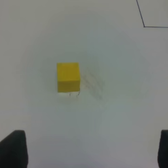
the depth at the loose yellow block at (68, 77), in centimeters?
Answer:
35.5 cm.
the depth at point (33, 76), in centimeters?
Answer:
39.8 cm.
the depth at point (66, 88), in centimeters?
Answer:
37.1 cm.
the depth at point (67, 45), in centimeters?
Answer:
44.0 cm.
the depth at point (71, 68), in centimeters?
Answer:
36.5 cm.
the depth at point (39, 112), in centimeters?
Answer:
36.1 cm.
